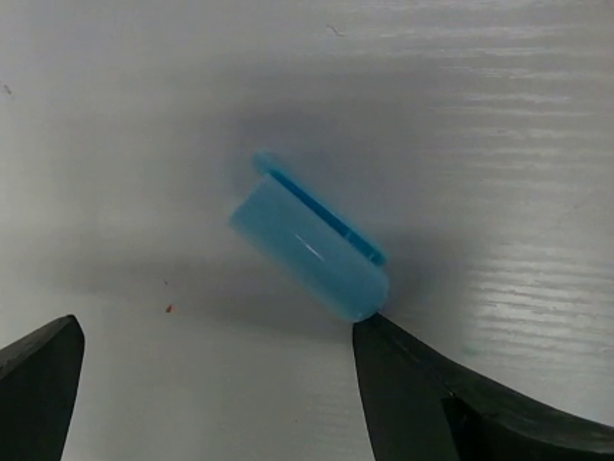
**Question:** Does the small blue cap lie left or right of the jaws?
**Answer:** Right, as far as I can tell.

